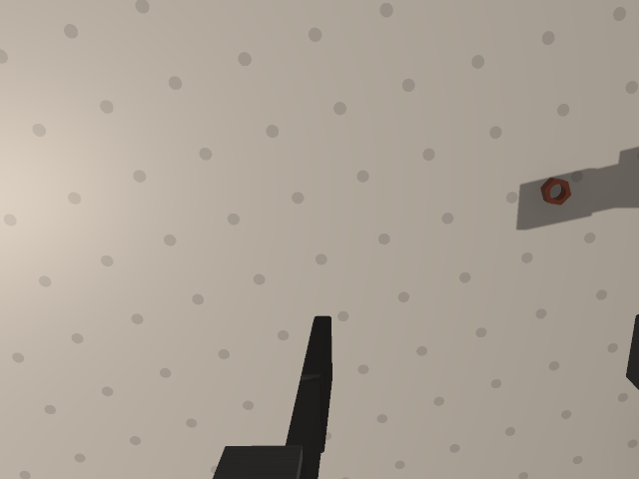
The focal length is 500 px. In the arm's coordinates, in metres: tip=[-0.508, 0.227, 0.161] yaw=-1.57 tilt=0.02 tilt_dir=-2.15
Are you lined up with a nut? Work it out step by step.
Nut: at (562, 195)
Going straight down, the gripper lands at: (433, 246)
Gap right in the picture ≈ 0.068 m
Gap up in the picture ≈ 0.030 m
Picture right, in the arm's axes = (cos(yaw), sin(yaw)) = (cos(-1.57), sin(-1.57)) = (0.001, -1.000)
Picture up, in the arm's axes = (-sin(yaw), cos(yaw)) = (1.000, 0.001)
Move = gap right * picture right + gap up * picture up = 0.068 * (0.001, -1.000) + 0.030 * (1.000, 0.001) = (0.030, -0.068) m
New position = tip + move = (-0.508, 0.227) + (0.030, -0.068) = (-0.478, 0.159) m
Distance to move = sqrt(0.030^2 + (-0.068)^2) = 0.074 m
Lined up (within 0.02 m)? 0.074 >= 0.02, so no
